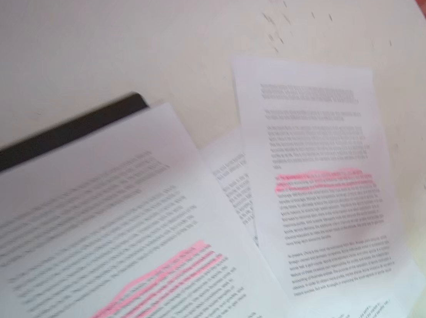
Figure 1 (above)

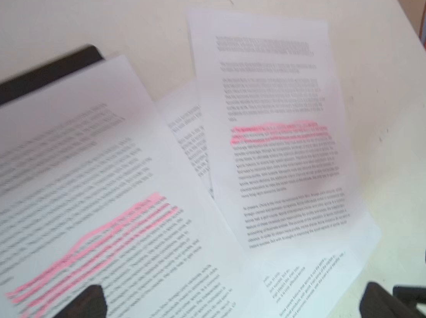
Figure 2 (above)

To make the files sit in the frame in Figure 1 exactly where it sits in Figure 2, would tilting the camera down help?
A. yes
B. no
A
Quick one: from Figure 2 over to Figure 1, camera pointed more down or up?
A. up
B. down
A
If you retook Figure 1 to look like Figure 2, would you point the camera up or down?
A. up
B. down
B
